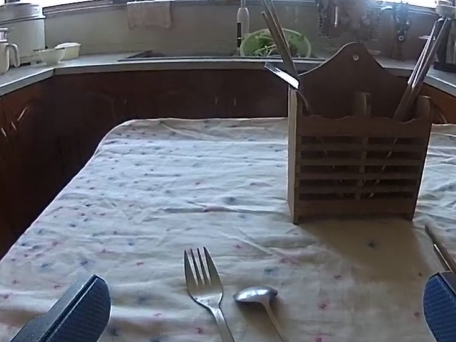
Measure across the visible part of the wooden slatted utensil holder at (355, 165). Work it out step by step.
True size ≈ 19.2 cm
Edges: (359, 45), (359, 217)
Apparent size = 217 − 45 = 172 px
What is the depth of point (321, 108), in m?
0.418
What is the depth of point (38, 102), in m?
1.264
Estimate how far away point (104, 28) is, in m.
1.810
